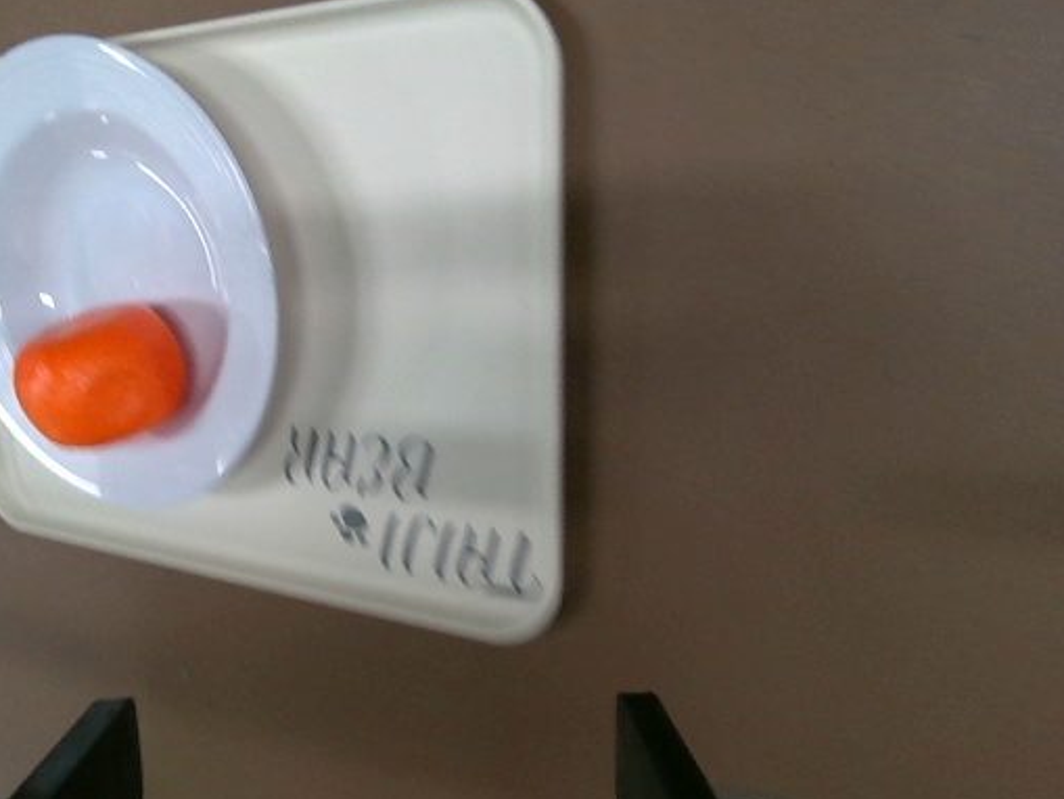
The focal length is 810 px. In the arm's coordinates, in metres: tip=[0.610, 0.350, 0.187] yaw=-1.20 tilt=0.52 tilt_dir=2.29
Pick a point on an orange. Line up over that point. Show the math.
Orange: at (101, 377)
Spot straight below the gripper: (623, 444)
Gap right in the image ≈ -0.213 m
Gap up in the image ≈ 0.021 m
Image right, in the arm's axes = (cos(yaw), sin(yaw)) = (cos(-1.20), sin(-1.20)) = (0.362, -0.932)
Image up, in the arm's axes = (-sin(yaw), cos(yaw)) = (0.932, 0.362)
Move = gap right * image right + gap up * image up = -0.213 * (0.362, -0.932) + 0.021 * (0.932, 0.362) = (-0.058, 0.206) m
Goal = tip + move = (0.610, 0.350) + (-0.058, 0.206) = (0.552, 0.556) m
Length of the move = sqrt((-0.058)^2 + 0.206^2) = 0.214 m
Lined up already (within 0.02 m)? 0.214 >= 0.02, so no
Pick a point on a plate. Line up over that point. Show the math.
Plate: at (90, 189)
Spot straight below the gripper: (623, 444)
Gap right in the image ≈ -0.278 m
Gap up in the image ≈ 0.099 m
Image right, in the arm's axes = (cos(yaw), sin(yaw)) = (cos(-1.20), sin(-1.20)) = (0.362, -0.932)
Image up, in the arm's axes = (-sin(yaw), cos(yaw)) = (0.932, 0.362)
Move = gap right * image right + gap up * image up = -0.278 * (0.362, -0.932) + 0.099 * (0.932, 0.362) = (-0.008, 0.295) m
Goal = tip + move = (0.610, 0.350) + (-0.008, 0.295) = (0.602, 0.645) m
Length of the move = sqrt((-0.008)^2 + 0.295^2) = 0.295 m
Lined up already (within 0.02 m)? 0.295 >= 0.02, so no
